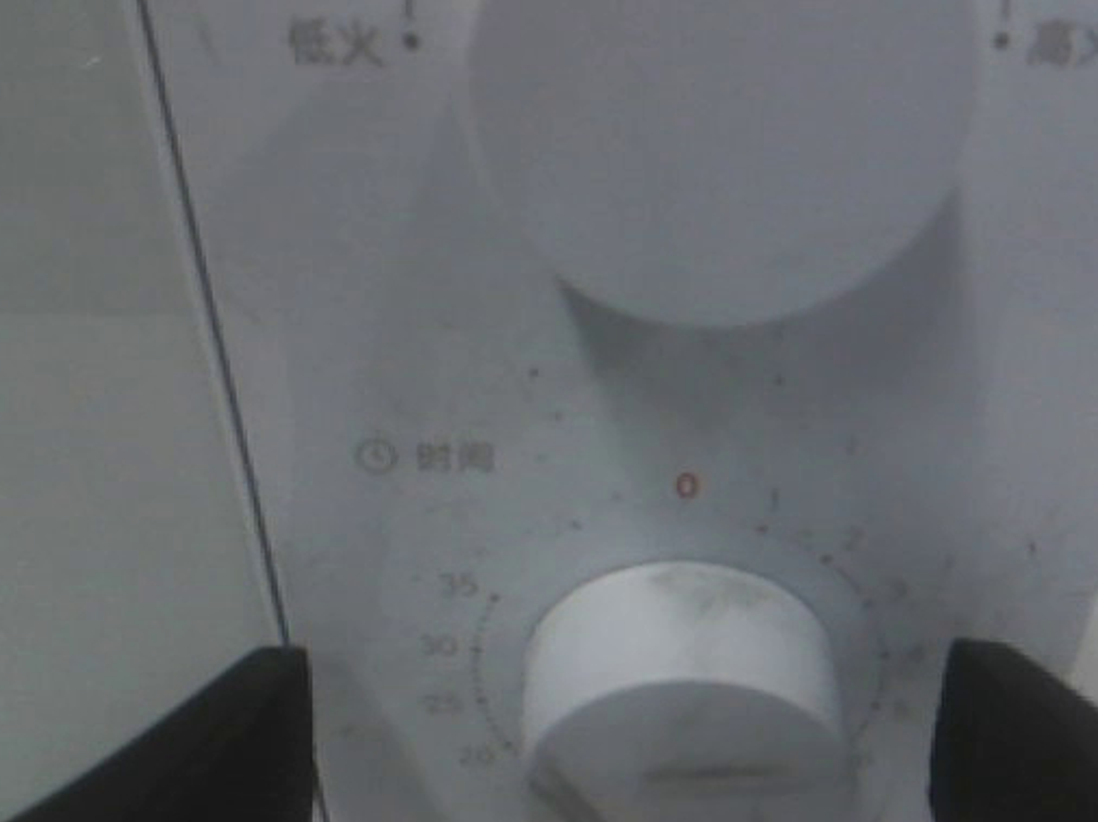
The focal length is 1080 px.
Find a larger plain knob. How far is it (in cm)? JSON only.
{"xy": [725, 122], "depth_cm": 7.7}
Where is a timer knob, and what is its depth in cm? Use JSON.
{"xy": [680, 708], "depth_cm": 11.0}
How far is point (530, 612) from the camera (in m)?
0.125
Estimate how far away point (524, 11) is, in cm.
7.3
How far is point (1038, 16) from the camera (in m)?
0.089
